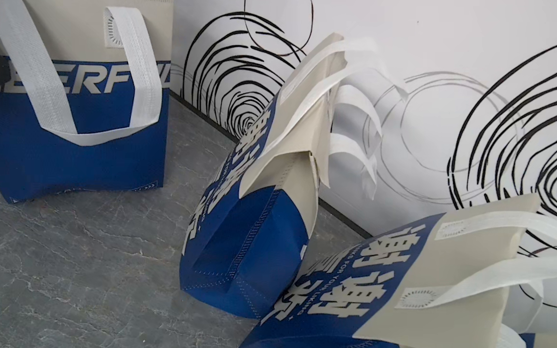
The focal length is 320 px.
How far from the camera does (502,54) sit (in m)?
0.403

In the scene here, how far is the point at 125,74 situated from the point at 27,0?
0.292 feet

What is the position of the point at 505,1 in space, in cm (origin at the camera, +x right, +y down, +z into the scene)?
(25.1, -17.5, 38.2)

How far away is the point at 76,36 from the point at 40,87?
0.066 m

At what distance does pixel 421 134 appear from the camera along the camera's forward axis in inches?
19.28

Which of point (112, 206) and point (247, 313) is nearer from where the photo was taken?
point (247, 313)

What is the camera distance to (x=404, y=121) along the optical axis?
19.41 inches

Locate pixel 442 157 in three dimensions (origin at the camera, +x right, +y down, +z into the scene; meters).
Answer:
(0.245, -0.020, 0.489)

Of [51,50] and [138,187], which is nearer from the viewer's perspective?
[51,50]

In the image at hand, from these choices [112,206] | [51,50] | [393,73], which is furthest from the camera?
[393,73]

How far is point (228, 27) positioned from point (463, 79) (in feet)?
1.202

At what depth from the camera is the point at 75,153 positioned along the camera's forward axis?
14.36 inches

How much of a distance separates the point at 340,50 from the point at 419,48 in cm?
18.9

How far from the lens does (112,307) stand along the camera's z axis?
35.3cm

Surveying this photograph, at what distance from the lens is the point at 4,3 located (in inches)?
10.01

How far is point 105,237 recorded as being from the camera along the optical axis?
405mm

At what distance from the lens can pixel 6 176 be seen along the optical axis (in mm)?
355
